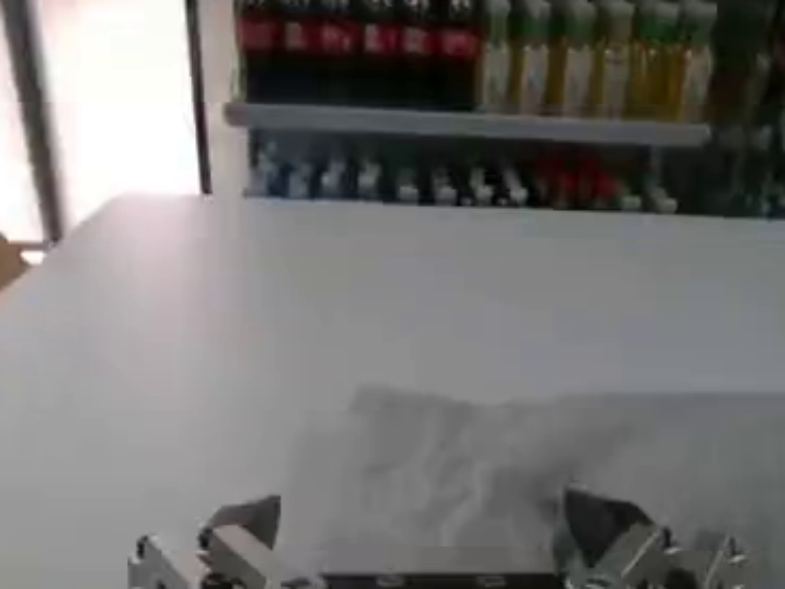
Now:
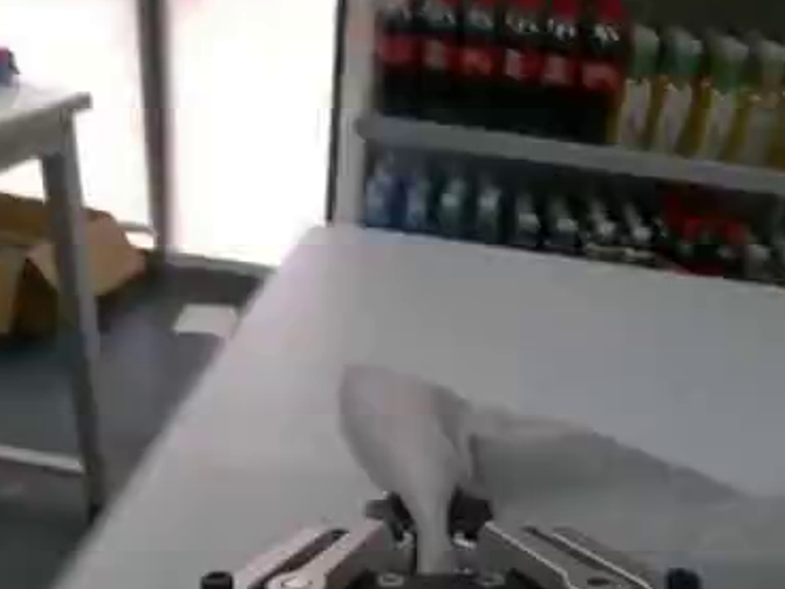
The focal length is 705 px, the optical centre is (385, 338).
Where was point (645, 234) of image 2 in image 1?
[523, 195]
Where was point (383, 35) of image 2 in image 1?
[242, 21]
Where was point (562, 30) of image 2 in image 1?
[417, 2]
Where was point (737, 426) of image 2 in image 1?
[509, 334]
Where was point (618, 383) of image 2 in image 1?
[400, 308]
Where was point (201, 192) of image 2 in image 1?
[92, 201]
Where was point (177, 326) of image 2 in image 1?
hidden
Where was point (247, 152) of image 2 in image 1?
[135, 156]
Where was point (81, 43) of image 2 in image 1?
out of view
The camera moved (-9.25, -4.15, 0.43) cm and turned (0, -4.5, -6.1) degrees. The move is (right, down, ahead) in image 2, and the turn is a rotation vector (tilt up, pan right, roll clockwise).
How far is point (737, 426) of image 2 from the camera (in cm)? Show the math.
Match in image 1: (509, 334)
Lens distortion: small
Corrected for the turn = (509, 334) rotated by (0, 4.5, 6.1) degrees = (567, 350)
Parallax in x = 567 - 737 = -170 px
Pixels from centre = 567 - 385 = 182 px
Depth = (focal length × move right - pixels from centre × move ahead) / parallax = (705 × (-9.25) - 182 × 0.43) / (-170) = (-6521.25 - 78.26) / (-170) = -6599.51 / (-170) = 38.8 cm
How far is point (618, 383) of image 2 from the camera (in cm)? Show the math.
Match in image 1: (400, 308)
Lens distortion: small
Corrected for the turn = (400, 308) rotated by (0, 4.5, 6.1) degrees = (459, 313)
Parallax in x = 459 - 618 = -159 px
Pixels from centre = 459 - 385 = 74 px
Depth = (focal length × move right - pixels from centre × move ahead) / parallax = (705 × (-9.25) - 74 × 0.43) / (-159) = (-6521.25 - 31.82) / (-159) = -6553.07 / (-159) = 41.2 cm
